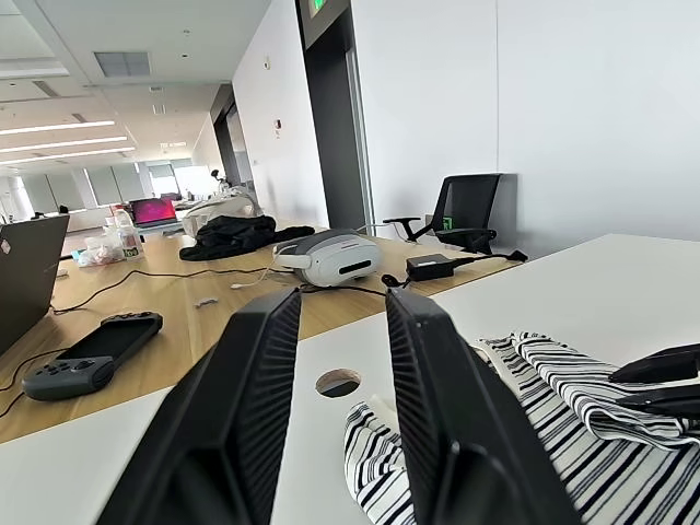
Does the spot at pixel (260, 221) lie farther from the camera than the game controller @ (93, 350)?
Yes.
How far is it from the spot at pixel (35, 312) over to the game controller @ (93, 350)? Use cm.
Around 34.7 cm.
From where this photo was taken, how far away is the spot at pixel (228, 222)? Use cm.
Around 125.9 cm.
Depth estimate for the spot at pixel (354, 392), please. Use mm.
Around 334 mm.
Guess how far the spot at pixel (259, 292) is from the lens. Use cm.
Around 69.4 cm.
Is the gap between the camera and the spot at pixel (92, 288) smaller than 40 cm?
No.
